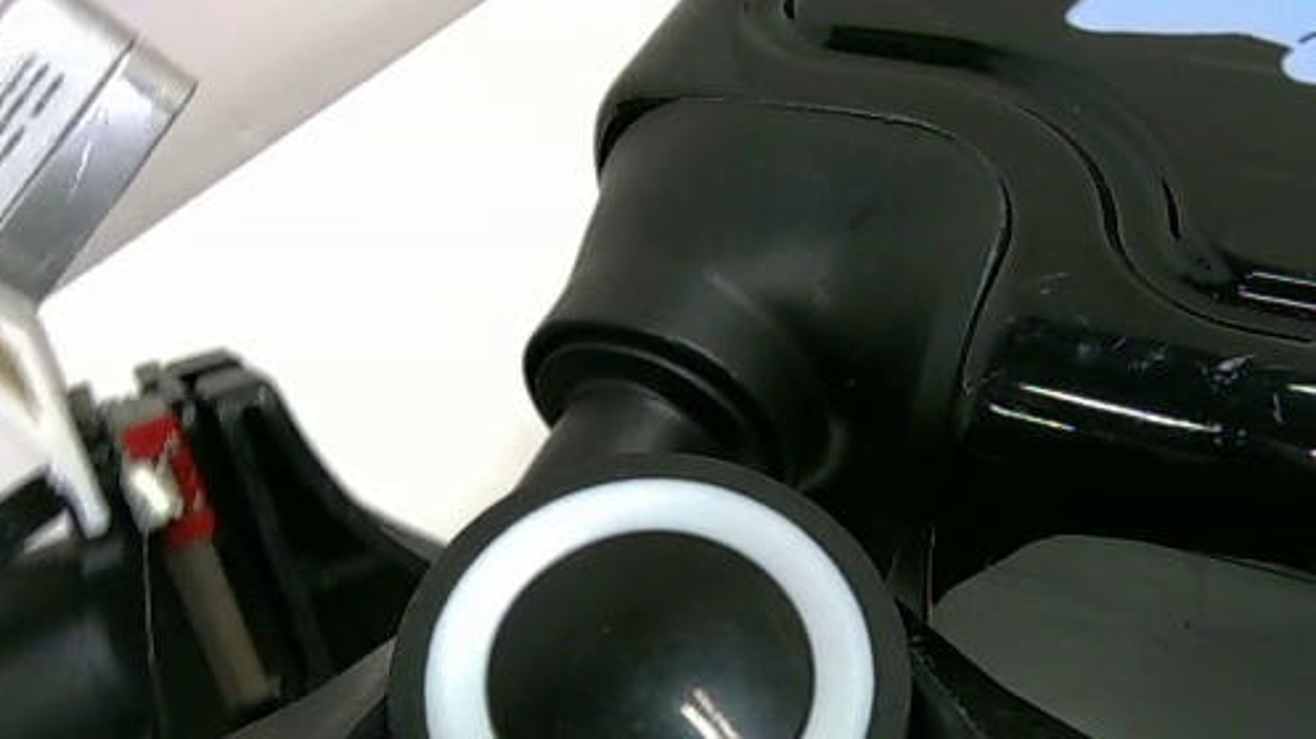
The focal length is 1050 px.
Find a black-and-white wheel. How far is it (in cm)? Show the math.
Location: (650, 711)
Edges: (393, 712), (906, 712)
Span in pixels = 906 − 393 = 513 px
True span ≈ 5.1 cm
Distance from the camera = focal length × true span / span in pixels = 1050 × 5.1 / 513 = 10.4 cm
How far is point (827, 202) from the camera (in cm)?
14.1
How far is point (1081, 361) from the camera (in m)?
0.118
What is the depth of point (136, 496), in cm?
15.0
